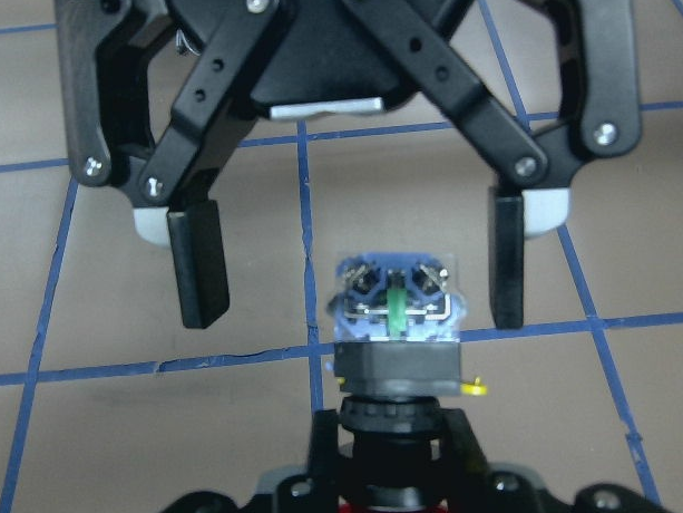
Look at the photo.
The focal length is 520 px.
From where the picture was taken, pixel (33, 447) is about 40.9 cm away.
From where the picture was taken, pixel (518, 456) is about 38.8 cm away.
From where the picture was taken, pixel (158, 148) is about 14.3 cm away.
